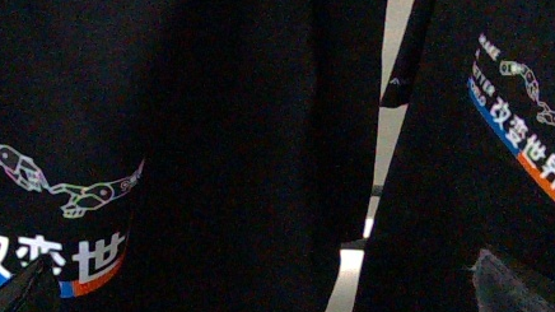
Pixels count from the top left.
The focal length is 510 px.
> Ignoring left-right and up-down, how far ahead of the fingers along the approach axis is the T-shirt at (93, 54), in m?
0.142m.
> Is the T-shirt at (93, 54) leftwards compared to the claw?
Yes.
